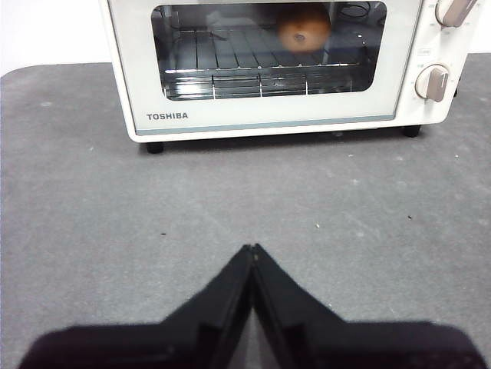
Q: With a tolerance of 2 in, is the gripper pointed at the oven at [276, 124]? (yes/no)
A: Yes
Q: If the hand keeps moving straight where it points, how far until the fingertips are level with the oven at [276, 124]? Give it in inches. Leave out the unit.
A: 11.2
